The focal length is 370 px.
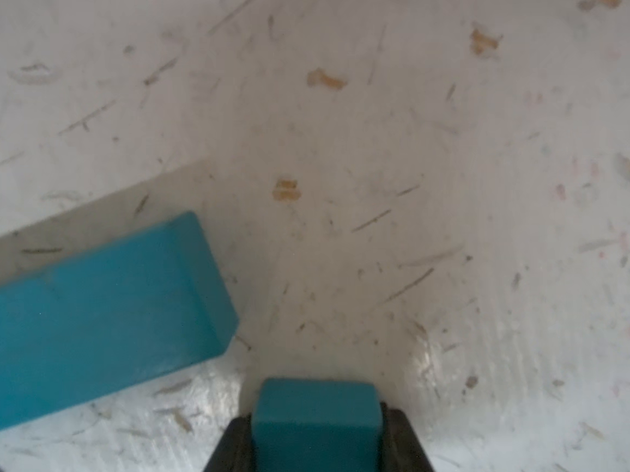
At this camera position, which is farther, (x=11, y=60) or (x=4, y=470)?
(x=4, y=470)

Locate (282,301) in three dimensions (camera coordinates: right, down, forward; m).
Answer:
(-0.008, 0.015, 0.087)

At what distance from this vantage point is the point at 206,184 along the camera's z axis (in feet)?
0.264

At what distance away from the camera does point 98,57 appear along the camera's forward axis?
0.074 meters

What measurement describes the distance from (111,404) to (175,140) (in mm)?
64

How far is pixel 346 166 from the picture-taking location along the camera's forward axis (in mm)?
81

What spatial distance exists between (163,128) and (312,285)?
46 mm

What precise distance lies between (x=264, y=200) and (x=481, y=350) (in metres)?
0.062

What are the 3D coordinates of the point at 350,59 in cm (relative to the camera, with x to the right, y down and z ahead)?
(0.7, -3.4, 7.7)

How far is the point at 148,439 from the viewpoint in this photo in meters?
0.094

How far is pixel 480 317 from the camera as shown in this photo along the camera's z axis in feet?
0.292

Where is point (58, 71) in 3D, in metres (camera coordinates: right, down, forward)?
(-0.053, -0.032, 0.074)

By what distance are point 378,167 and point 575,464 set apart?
9.0cm

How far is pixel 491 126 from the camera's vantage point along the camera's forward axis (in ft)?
0.264

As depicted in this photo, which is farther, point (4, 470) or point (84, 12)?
point (4, 470)

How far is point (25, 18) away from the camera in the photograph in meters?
0.072

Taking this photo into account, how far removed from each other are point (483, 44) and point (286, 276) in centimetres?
6.2

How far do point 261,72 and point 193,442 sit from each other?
8.7 cm

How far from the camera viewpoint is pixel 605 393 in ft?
0.309

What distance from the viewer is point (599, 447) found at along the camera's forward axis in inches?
3.84
